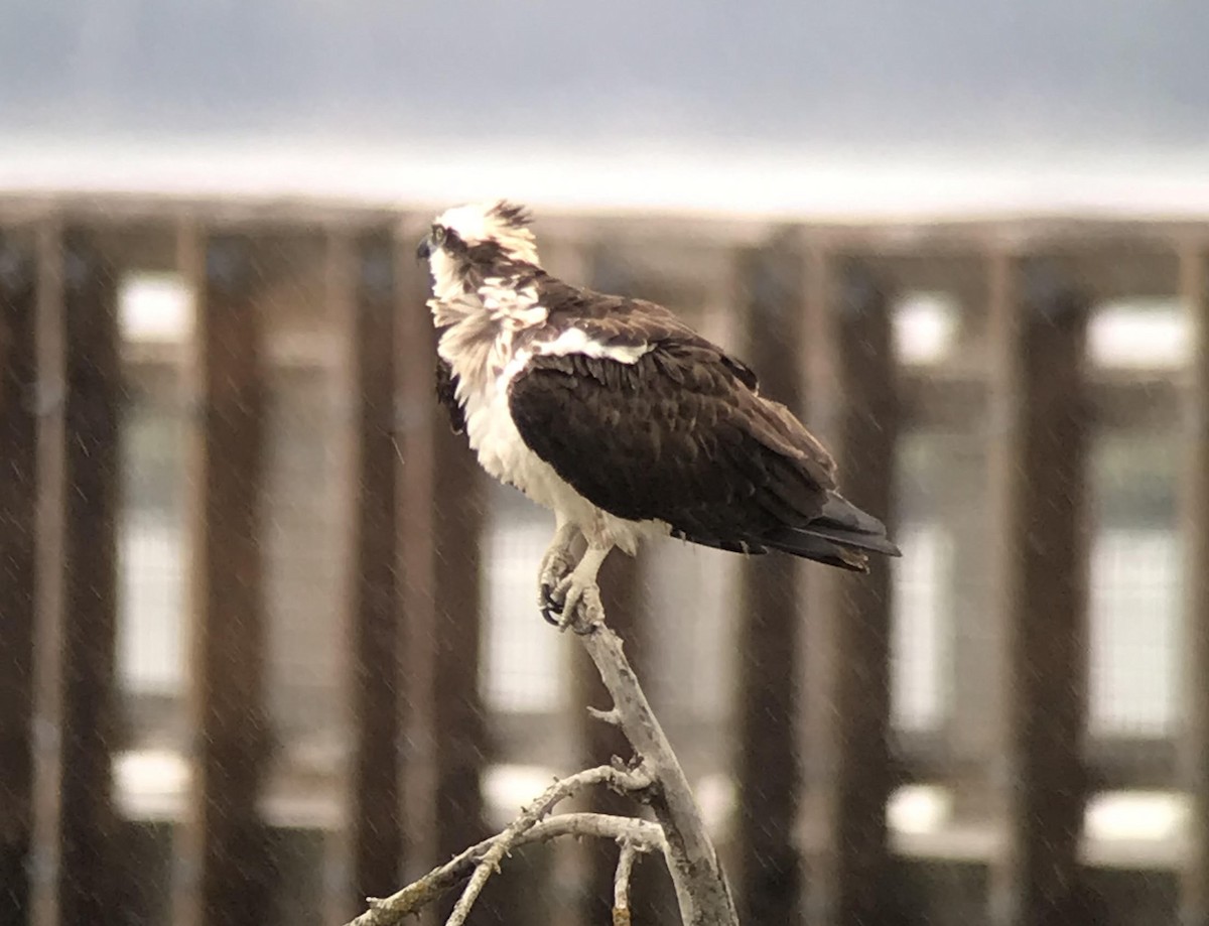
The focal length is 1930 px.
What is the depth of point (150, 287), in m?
2.110
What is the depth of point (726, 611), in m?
2.080
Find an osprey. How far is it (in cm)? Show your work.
Location: (619, 418)
Edge pixels: (416, 252), (865, 570)
Apparent size = √((865 - 416)² + (570 - 252)²) = 550 px
Actual size ≈ 53.0 cm
Depth = focal length · actual size / apparent size = 1930 · 53.0 / 550 = 186.0 cm
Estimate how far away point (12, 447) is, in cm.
212.0
